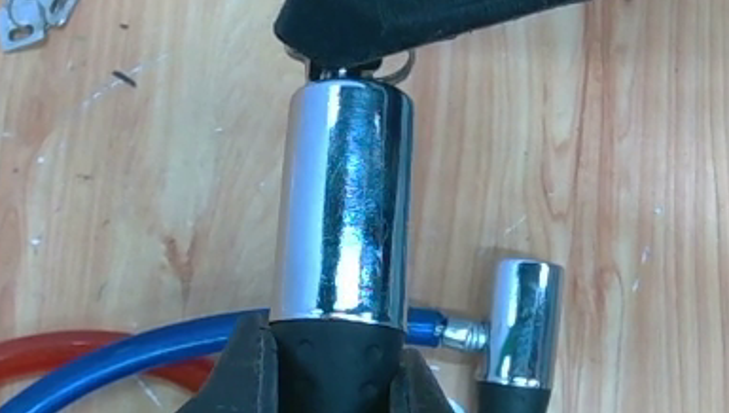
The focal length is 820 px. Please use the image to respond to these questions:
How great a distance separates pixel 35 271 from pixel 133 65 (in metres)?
0.081

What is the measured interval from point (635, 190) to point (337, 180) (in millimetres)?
188

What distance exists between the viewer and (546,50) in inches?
11.67

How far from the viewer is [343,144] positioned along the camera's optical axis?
4.95 inches

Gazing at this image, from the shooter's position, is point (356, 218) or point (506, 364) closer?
point (356, 218)

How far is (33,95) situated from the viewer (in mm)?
294

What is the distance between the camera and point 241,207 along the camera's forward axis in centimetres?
28.5

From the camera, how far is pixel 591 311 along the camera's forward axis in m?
0.277

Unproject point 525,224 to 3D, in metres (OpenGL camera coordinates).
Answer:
(0.055, -0.006, -0.283)

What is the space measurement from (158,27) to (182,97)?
0.028 metres

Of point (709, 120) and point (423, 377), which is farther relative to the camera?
point (709, 120)

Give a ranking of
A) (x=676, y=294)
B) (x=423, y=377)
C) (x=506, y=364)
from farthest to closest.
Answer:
(x=676, y=294) → (x=506, y=364) → (x=423, y=377)

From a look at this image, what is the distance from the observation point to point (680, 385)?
0.271 metres

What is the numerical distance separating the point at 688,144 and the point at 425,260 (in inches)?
3.98

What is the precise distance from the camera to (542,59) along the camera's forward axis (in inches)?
11.64

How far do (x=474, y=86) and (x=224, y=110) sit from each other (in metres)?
0.089

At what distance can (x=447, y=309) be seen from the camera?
0.277m

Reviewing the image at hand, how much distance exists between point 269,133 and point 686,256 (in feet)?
0.492

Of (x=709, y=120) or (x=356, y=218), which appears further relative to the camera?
(x=709, y=120)

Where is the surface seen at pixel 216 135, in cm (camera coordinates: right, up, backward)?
(-5.2, 2.5, -29.0)

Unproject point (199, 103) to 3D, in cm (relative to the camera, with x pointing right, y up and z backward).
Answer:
(-5.9, 3.6, -29.3)

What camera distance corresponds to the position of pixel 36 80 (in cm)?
29.5

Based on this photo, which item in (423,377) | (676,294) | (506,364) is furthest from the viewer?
(676,294)
